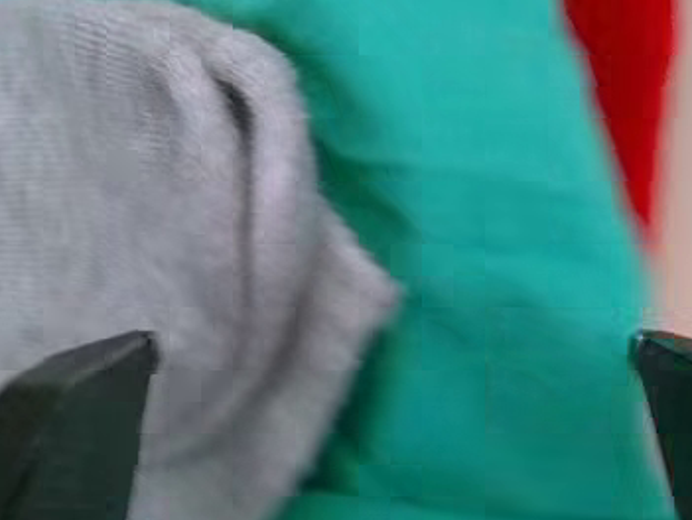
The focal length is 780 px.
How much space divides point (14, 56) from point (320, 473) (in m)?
0.084

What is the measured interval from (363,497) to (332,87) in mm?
63

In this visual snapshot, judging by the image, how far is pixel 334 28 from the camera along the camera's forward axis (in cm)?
12.2

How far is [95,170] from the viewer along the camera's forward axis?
0.402 feet

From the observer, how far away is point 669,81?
158 millimetres

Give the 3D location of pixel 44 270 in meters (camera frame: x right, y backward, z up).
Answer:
(-0.049, -0.126, -0.002)

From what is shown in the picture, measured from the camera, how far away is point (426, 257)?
11.5 centimetres

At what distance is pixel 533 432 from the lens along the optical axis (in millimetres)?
108

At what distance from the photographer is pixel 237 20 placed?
131 mm

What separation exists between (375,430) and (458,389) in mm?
14

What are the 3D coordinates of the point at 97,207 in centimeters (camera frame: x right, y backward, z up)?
(-3.9, -12.3, 0.8)

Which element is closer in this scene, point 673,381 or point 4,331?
point 673,381

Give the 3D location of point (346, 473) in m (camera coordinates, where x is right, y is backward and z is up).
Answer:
(0.000, -0.115, -0.032)

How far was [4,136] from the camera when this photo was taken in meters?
0.129

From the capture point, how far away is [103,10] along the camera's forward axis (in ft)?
0.396

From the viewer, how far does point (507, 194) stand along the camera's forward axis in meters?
0.116

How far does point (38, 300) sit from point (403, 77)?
6.8cm

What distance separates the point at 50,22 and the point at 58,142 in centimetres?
1.9
